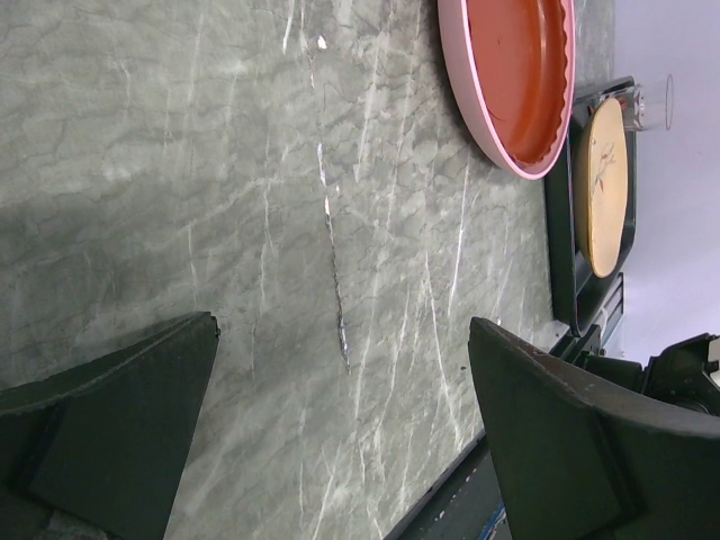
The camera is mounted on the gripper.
[request] Okay, the surface at <87, 434> versus the cream plate at pixel <606, 181>: which one's closer to the camera?
[reply] the surface at <87, 434>
[request] Which is closer to the camera if you compare the surface at <185, 214> and the surface at <246, 420>?
[reply] the surface at <185, 214>
[request] Relative to the camera, is the surface at <367, 473> farther off than the surface at <329, 145>? Answer yes or no.
[reply] yes
[request] How far does the cream plate at pixel <606, 181> sit from the surface at <185, 214>, in inches?
[reply] 21.9in
[request] At what distance from the camera does the surface at <512, 497> appear, in inches?
[reply] 4.1in
